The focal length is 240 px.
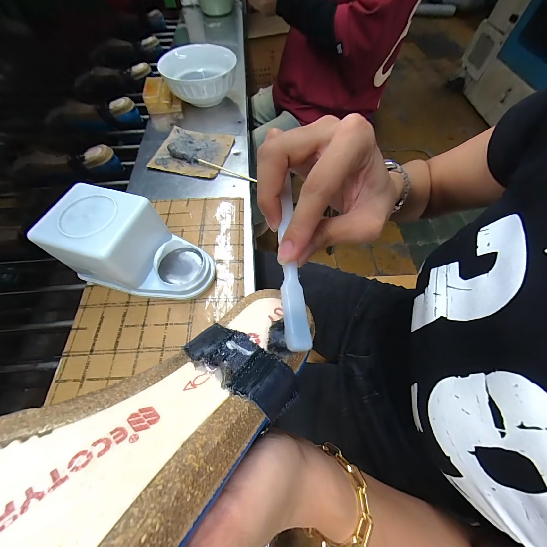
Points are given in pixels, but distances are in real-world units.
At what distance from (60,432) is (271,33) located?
5.060ft

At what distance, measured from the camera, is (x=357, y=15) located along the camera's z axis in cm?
48.0

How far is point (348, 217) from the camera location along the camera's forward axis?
15.9cm

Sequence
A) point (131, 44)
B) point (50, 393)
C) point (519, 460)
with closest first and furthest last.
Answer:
1. point (519, 460)
2. point (50, 393)
3. point (131, 44)

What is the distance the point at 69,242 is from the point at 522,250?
1.326 ft

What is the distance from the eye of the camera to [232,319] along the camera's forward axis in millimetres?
150

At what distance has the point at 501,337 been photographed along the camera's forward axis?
152mm

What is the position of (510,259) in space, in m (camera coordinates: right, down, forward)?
(0.163, -0.010, 0.165)

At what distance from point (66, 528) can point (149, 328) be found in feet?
0.931

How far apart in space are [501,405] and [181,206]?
1.505 feet

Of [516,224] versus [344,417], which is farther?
[344,417]

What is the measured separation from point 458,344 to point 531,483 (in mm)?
77

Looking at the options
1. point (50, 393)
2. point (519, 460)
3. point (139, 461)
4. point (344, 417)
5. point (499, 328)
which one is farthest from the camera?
point (344, 417)

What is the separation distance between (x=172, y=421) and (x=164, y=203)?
0.418 meters

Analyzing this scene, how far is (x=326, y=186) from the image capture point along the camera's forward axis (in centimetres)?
13.3

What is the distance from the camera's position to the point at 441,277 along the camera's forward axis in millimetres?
212

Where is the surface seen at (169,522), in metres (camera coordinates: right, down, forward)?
(-0.029, 0.069, 0.067)

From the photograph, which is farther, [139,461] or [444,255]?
[444,255]

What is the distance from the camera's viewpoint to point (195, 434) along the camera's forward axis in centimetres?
8.8

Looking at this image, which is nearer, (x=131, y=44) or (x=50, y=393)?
(x=50, y=393)

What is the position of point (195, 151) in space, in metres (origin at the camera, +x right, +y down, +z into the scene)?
(-0.164, -0.255, 0.504)

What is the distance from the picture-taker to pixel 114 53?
2.581 ft

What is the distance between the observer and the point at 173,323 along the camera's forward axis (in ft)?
1.063
